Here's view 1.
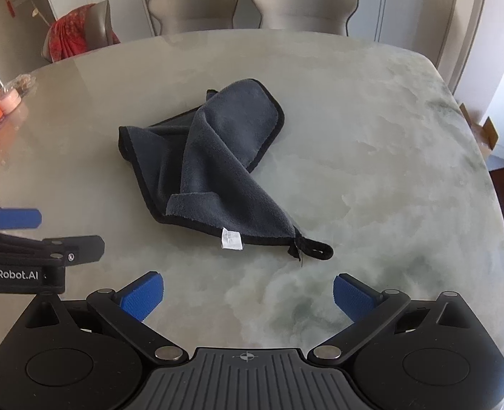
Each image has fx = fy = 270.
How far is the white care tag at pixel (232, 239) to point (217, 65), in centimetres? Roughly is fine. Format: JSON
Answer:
{"value_cm": 39}
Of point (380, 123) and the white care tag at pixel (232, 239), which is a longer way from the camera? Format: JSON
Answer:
{"value": "point (380, 123)"}
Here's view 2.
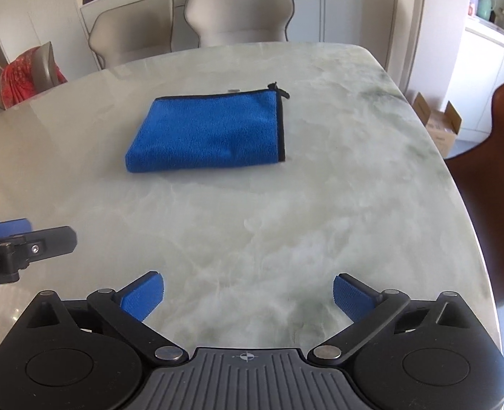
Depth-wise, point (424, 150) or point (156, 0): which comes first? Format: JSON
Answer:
{"value": "point (424, 150)"}
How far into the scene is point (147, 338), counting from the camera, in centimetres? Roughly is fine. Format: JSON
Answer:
{"value_cm": 6}
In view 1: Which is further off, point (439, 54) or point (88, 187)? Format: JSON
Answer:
{"value": "point (439, 54)"}
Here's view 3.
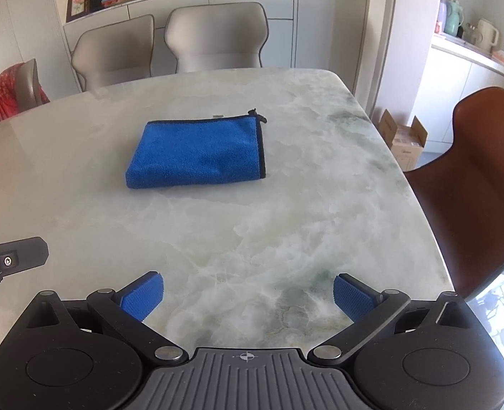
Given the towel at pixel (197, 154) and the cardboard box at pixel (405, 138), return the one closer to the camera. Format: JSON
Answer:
{"value": "towel"}
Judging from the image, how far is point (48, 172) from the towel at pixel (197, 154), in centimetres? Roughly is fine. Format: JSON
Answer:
{"value_cm": 31}
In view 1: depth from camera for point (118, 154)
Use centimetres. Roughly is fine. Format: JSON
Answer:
{"value_cm": 36}
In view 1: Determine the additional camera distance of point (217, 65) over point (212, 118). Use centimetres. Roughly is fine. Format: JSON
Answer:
{"value_cm": 17}
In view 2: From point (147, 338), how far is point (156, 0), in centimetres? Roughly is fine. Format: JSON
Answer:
{"value_cm": 126}
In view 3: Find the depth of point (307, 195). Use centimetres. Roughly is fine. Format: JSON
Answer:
{"value_cm": 34}
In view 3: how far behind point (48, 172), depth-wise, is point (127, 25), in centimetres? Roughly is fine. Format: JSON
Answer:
{"value_cm": 52}
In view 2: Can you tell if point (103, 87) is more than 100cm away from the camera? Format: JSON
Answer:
{"value": false}
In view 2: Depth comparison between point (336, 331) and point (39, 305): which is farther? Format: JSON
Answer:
{"value": "point (336, 331)"}
